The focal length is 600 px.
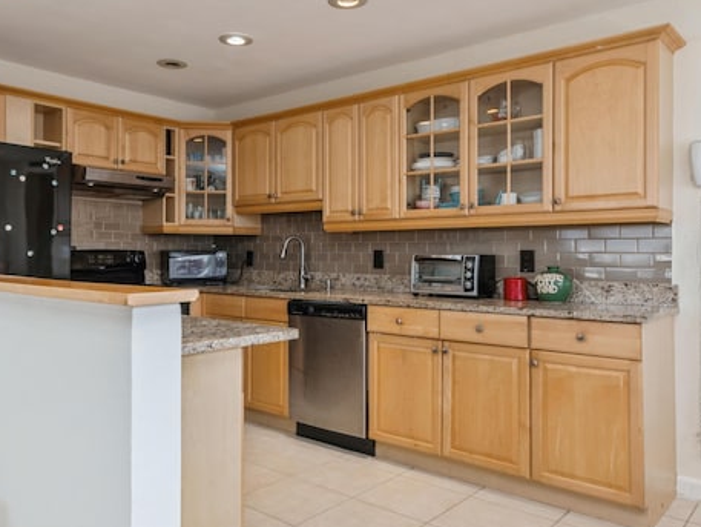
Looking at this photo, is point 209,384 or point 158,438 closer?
point 158,438

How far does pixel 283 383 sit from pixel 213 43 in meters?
2.10

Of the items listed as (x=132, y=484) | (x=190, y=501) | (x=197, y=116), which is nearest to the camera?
(x=132, y=484)

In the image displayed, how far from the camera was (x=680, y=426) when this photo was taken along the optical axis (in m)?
3.01

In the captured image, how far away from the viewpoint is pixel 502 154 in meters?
3.26

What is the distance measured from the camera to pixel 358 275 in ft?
13.7

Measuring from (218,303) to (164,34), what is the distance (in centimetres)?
176

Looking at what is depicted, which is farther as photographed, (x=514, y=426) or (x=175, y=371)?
(x=514, y=426)

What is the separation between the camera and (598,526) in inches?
104

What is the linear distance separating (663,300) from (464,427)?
1.13 m

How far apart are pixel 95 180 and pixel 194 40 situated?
111cm

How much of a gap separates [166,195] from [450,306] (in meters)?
2.39

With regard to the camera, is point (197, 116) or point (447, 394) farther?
point (197, 116)

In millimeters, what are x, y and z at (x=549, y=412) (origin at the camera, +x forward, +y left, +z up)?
(2788, -887, -666)

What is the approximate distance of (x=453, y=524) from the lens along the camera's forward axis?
261cm

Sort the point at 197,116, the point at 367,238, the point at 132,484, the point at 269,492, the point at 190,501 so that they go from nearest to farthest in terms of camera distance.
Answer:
the point at 132,484 < the point at 190,501 < the point at 269,492 < the point at 367,238 < the point at 197,116

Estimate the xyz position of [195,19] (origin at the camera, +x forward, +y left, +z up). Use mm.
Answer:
(3141, 820, 1289)

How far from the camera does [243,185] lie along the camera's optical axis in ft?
14.7

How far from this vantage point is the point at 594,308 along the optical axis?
9.61ft

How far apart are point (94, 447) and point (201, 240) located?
3873mm

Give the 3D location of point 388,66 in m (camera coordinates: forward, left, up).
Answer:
(4.02, -0.25, 1.30)

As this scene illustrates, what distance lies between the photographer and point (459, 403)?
307cm

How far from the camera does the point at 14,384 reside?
1.44 m
